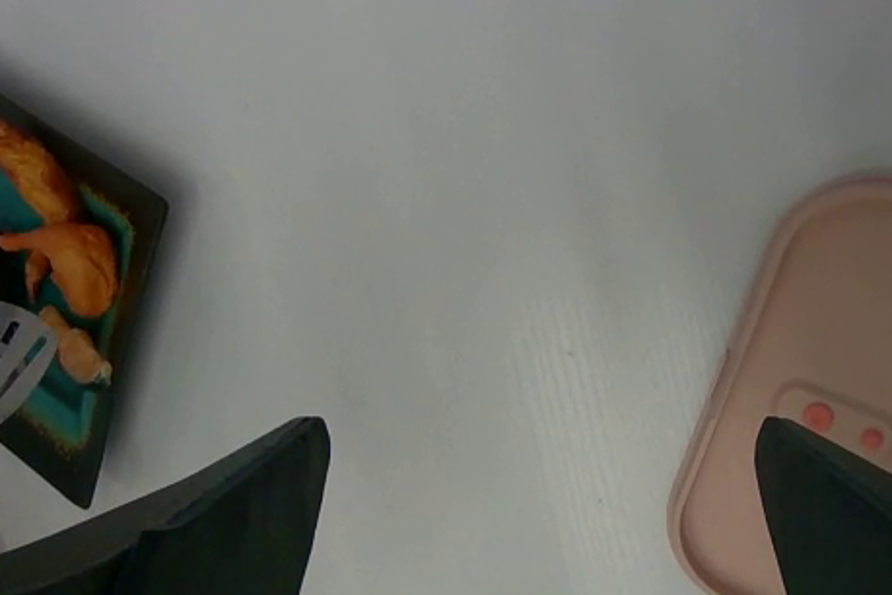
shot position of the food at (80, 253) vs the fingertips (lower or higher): higher
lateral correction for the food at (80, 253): left
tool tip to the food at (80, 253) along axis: 21.1 centimeters
